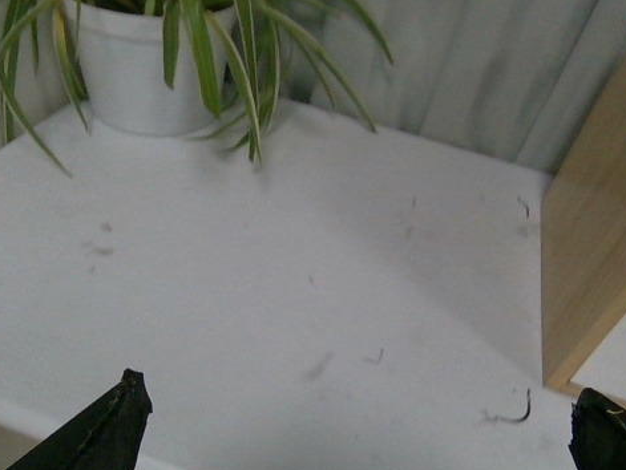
How far away does the potted plant at [146, 37] sit from the point where this was shot?
(1) 33.7 in (2) 18.8 in
2
How far away does pixel [83, 31] sit from the point where this was shot?
(1) 34.8 in (2) 19.1 in
2
How far away does pixel [305, 302] sit from the point where this was shot?
(1) 16.8 in (2) 9.1 in
1
How far away does pixel [495, 258] sit from the point where this was shot?
(1) 12.8 in (2) 49.2 in (3) 31.4 in (4) 20.1 in
4
How far away does pixel [480, 165] sit from the point where this was shot?
(1) 25.3 in (2) 12.8 in (3) 6.5 in (4) 49.7 in
1
How far away does pixel [97, 430] sit from the point where this was shot?
(1) 4.5 in (2) 3.1 in
2
